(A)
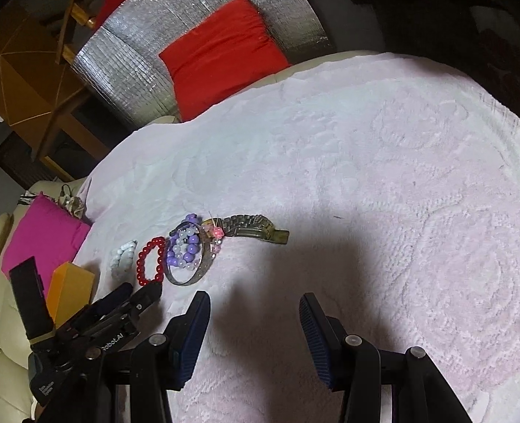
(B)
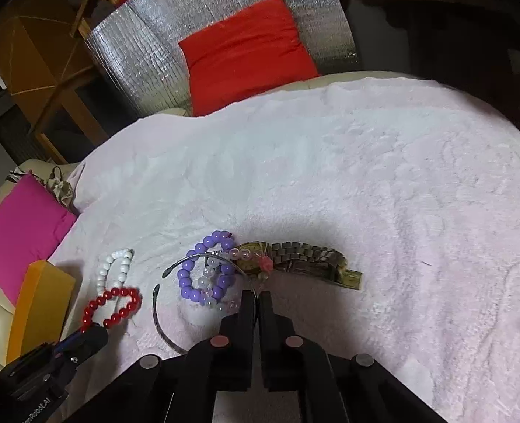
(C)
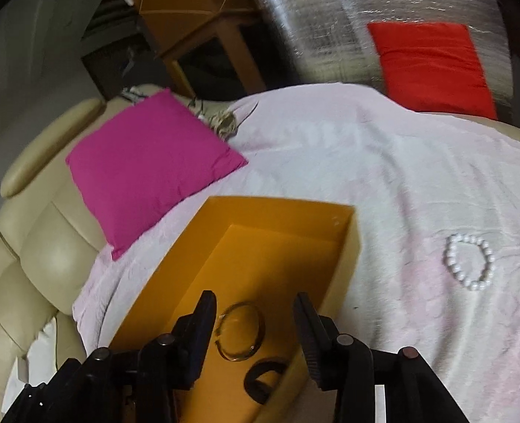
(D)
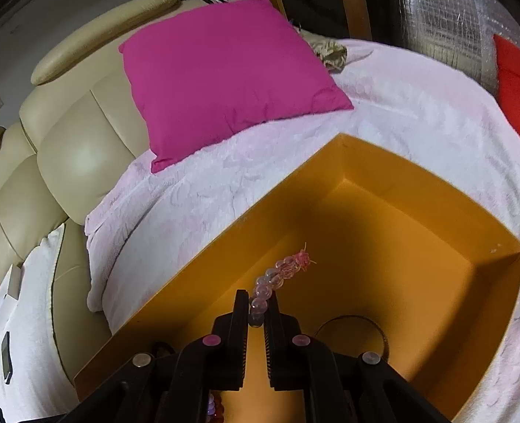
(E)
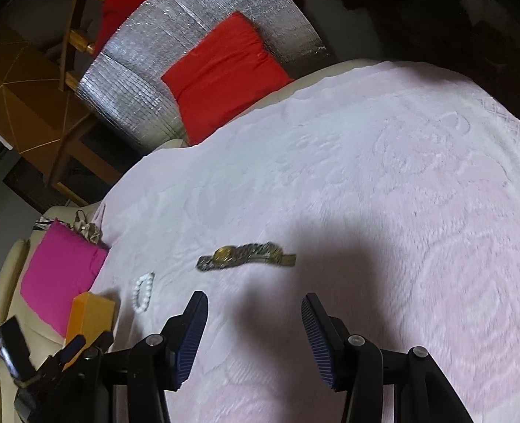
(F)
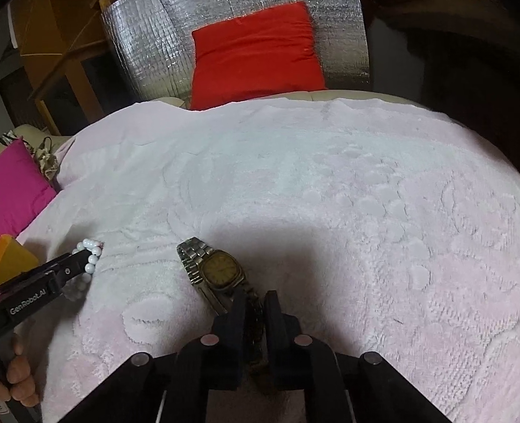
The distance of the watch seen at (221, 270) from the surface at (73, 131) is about 116.8 centimeters.
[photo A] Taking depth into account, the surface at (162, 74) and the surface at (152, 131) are 42.0 centimeters apart.
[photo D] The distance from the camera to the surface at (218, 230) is 24.7 centimeters.
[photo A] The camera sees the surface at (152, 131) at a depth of 60.8 centimeters.
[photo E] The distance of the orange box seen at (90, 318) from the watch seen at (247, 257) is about 33.5 centimeters.
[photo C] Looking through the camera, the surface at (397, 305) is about 17.0 centimeters away.
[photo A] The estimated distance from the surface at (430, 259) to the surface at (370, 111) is 17.9 centimeters.
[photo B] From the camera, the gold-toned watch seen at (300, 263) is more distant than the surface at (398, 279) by 3.0 centimeters.
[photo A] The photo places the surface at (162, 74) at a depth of 79.9 centimeters.
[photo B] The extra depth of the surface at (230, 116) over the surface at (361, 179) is 23.8 centimeters.
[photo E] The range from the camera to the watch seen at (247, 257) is 22.2 centimeters.
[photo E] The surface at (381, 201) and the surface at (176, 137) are 105.1 centimeters apart.
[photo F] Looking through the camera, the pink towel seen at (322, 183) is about 18.5 centimeters away.
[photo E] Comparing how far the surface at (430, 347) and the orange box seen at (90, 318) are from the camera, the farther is the orange box seen at (90, 318).
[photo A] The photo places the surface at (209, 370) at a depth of 13.7 centimeters.
